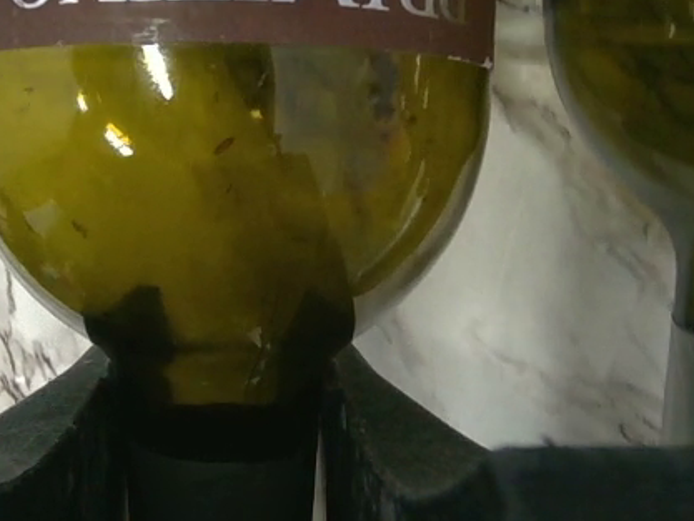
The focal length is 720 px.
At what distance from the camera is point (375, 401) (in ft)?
0.319

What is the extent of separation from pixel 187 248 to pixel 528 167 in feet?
0.301

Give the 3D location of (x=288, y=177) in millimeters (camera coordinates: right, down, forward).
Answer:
(-7, -10, 85)

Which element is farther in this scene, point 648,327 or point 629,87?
point 648,327

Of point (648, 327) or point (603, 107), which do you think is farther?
point (648, 327)

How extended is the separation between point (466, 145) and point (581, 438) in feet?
0.291

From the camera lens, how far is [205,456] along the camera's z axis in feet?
0.333

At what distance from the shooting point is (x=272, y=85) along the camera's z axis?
80 millimetres

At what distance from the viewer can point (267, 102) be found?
0.081 meters

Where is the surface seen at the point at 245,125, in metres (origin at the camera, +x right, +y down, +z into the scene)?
(-0.012, -0.015, 0.081)

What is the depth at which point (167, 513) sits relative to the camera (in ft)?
0.340

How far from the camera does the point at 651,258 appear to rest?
0.503 feet

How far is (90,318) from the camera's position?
0.307ft

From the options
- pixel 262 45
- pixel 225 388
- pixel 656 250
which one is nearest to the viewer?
pixel 262 45

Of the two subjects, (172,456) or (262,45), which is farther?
(172,456)

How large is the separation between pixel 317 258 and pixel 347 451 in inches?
0.93

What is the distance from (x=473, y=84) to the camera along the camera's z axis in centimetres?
9.9

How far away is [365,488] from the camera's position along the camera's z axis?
7.3cm

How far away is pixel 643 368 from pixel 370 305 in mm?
81

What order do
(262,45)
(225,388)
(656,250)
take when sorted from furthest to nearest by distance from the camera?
(656,250) > (225,388) > (262,45)

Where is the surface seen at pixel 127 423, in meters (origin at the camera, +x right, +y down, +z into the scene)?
(-0.033, 0.025, 0.107)

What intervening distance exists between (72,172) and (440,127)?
4.7 centimetres
